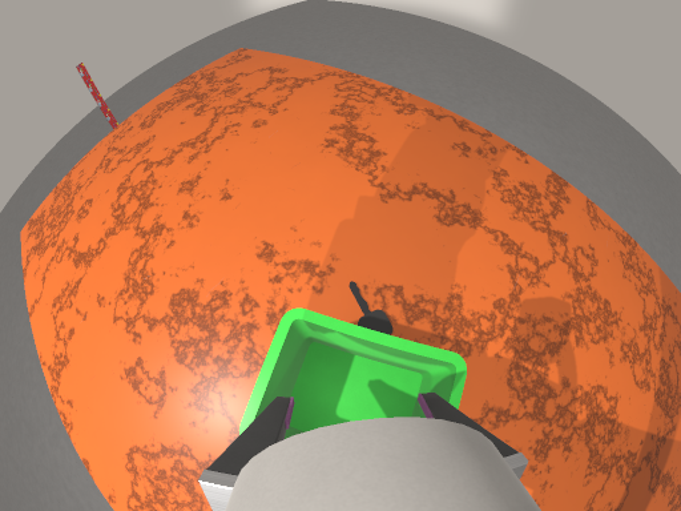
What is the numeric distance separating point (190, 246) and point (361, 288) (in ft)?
0.567

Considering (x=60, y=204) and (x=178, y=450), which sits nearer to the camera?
(x=178, y=450)

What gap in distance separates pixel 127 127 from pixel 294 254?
0.460m

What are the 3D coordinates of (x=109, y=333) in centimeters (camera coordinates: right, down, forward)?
(-23.7, 8.0, 21.1)

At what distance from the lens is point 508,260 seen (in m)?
0.237

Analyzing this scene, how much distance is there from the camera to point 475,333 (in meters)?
0.208

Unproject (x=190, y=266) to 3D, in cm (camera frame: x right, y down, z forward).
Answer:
(-14.4, 1.1, 24.4)

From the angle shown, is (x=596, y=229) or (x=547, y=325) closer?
(x=547, y=325)

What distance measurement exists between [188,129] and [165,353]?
32.1cm

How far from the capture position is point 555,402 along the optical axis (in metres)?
0.171

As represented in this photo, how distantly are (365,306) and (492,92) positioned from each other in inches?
106.08

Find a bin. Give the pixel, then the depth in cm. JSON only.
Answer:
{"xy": [349, 375], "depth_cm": 19.5}

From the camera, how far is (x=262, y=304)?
226 mm

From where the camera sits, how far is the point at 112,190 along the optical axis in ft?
0.997

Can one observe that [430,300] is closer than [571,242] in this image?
Yes

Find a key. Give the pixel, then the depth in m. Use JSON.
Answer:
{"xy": [371, 317], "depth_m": 0.215}

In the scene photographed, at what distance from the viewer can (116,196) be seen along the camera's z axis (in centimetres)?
29.8

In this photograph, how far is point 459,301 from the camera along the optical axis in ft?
0.726

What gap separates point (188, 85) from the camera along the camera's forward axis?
0.430m
